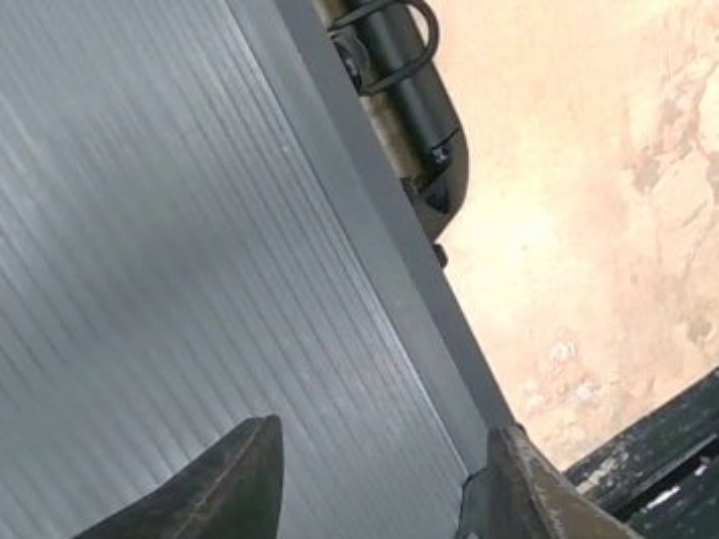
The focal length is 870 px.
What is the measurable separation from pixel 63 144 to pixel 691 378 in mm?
312

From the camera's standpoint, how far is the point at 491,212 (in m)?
0.360

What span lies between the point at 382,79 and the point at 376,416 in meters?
0.126

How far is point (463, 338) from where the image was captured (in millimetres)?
254

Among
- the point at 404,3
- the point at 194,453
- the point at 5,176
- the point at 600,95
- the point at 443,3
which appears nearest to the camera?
the point at 5,176

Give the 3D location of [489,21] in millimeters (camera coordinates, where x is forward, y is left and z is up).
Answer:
(347, -52, 99)

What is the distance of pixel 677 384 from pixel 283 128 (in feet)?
0.865

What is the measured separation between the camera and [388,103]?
1.049 feet

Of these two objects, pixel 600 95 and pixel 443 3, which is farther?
pixel 600 95

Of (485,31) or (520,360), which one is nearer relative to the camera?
(485,31)

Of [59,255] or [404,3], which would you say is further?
[404,3]

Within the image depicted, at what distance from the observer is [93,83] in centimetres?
21.1

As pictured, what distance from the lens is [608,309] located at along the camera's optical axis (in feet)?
1.266

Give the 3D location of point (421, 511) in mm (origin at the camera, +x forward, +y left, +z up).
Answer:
(253, -18, -71)

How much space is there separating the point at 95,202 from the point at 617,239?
243mm

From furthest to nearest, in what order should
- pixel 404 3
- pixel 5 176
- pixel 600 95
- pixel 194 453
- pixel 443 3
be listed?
pixel 600 95 → pixel 443 3 → pixel 404 3 → pixel 194 453 → pixel 5 176

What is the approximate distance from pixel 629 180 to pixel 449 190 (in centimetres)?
10.1

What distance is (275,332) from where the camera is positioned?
0.767ft

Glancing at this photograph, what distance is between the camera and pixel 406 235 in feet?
0.795

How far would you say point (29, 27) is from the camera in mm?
205

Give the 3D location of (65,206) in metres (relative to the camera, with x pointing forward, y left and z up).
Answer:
(0.214, 0.070, 0.015)

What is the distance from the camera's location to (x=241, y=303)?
23.0 centimetres

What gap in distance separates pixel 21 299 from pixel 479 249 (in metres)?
0.197
